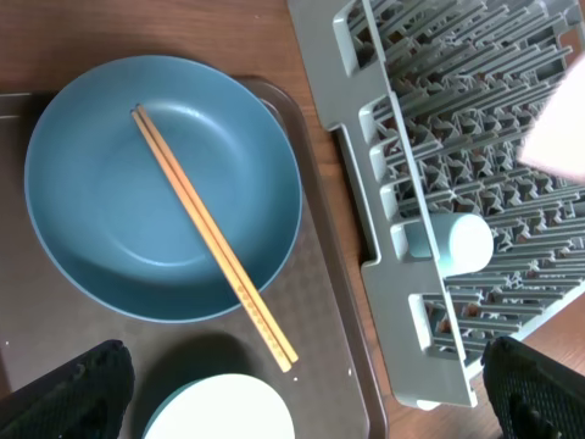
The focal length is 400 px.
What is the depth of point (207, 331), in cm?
33.7
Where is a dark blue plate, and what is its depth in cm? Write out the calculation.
Pixel: (122, 242)
Opposite edges: (84, 75), (225, 278)
Size in the image = √((225 - 84)² + (278 - 75)²) = 247 px
True size ≈ 18.5 cm
Depth = focal length × true size / size in the image = 400 × 18.5 / 247 = 30.0 cm
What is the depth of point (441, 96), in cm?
52.1
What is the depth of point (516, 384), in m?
0.08
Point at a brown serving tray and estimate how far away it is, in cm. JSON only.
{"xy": [29, 321], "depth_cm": 27.3}
